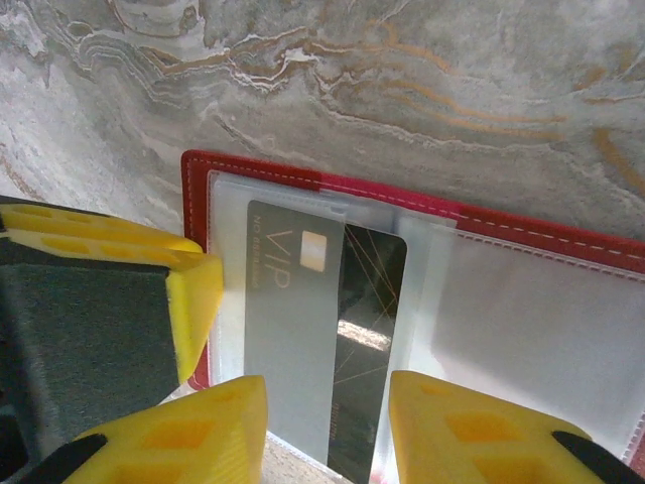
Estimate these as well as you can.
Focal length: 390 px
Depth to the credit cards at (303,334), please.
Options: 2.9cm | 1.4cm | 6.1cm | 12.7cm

12.7cm

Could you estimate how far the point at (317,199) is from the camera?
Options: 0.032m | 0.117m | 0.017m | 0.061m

0.117m

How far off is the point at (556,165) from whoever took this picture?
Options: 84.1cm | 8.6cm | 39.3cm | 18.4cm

8.6cm

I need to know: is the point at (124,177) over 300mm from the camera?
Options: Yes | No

No

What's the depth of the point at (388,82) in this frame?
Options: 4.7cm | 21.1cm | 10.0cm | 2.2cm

10.0cm

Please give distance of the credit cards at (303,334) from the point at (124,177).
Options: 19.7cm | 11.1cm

11.1cm

